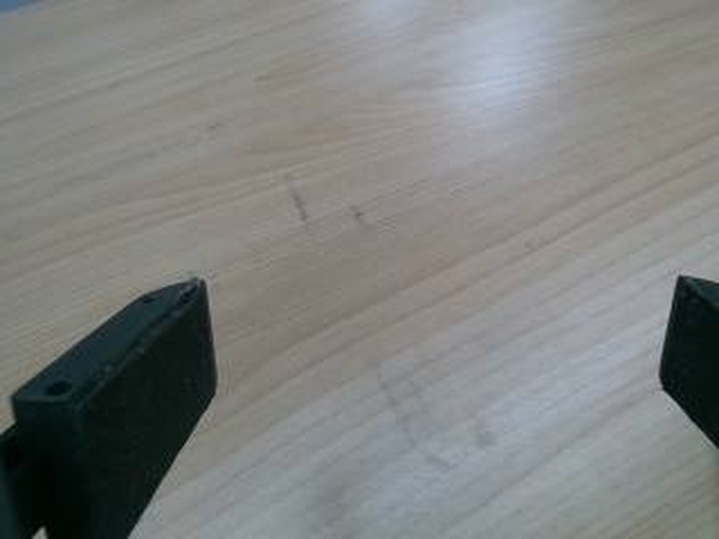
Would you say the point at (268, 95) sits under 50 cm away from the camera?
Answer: Yes.
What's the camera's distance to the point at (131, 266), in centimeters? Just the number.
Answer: 20.9
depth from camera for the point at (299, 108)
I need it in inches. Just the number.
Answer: 10.0
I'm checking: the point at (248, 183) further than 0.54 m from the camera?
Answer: No.
